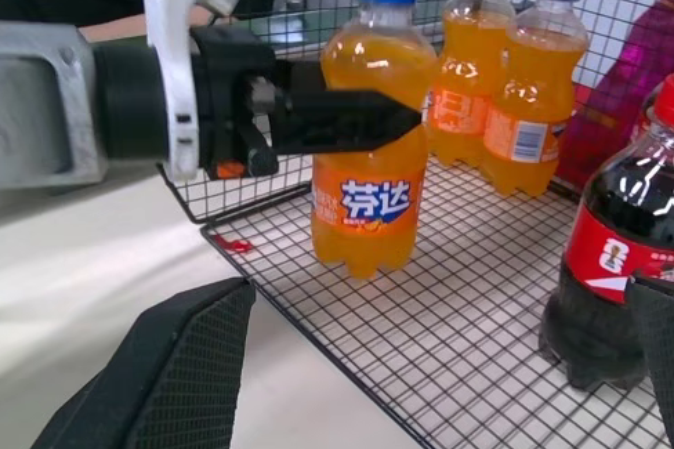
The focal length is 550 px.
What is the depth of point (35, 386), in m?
0.260
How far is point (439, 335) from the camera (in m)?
0.310
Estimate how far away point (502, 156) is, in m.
0.412
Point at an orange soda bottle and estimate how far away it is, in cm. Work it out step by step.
Pixel: (547, 43)
Opposite edges: (506, 75), (573, 90)
Size in pixels = √((573 - 506)² + (90 - 75)²) = 69 px
True size ≈ 5.0 cm
Depth = focal length · true size / size in pixels = 550 · 5.0 / 69 = 39.9 cm
